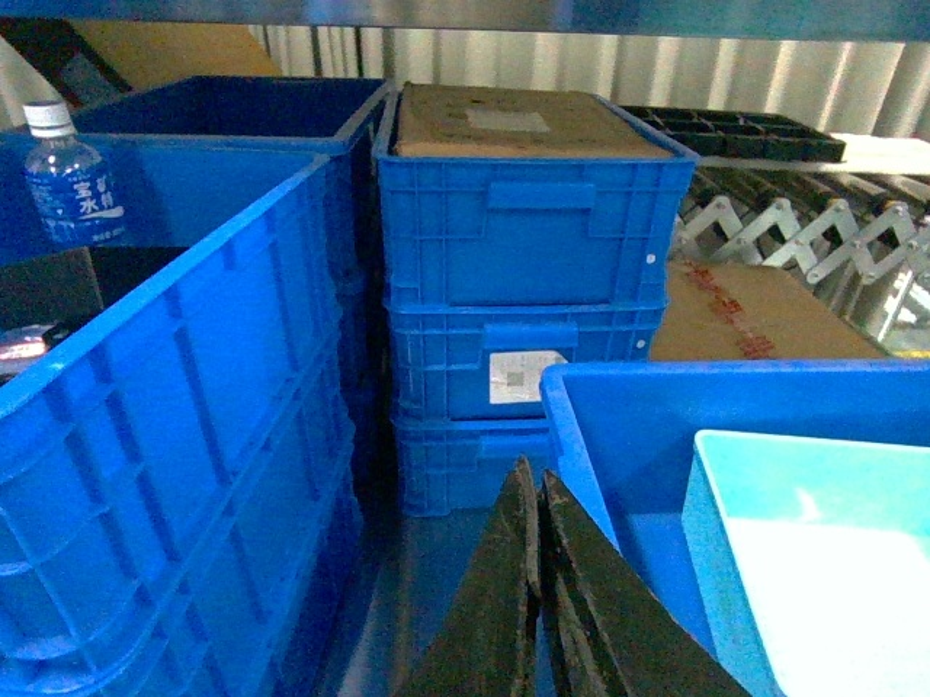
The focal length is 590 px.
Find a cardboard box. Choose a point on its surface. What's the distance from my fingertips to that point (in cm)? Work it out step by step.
Where the fingertips would meet: pixel (531, 495), depth ~ 10.0 cm
Cardboard box: pixel (446, 122), depth ~ 69.2 cm
Ahead = object depth - fingertip depth = 69.2 - 10.0 = 59.2 cm
Right of the fingertips ~ -4.8 cm
Down from the fingertips ~ -30.6 cm
Distance = sqrt(ahead**2 + right**2 + down**2) = sqrt(59.2**2 + (-4.8)**2 + (-30.6)**2) = 66.8 cm
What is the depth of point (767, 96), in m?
1.526
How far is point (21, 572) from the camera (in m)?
0.244
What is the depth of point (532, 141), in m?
0.653
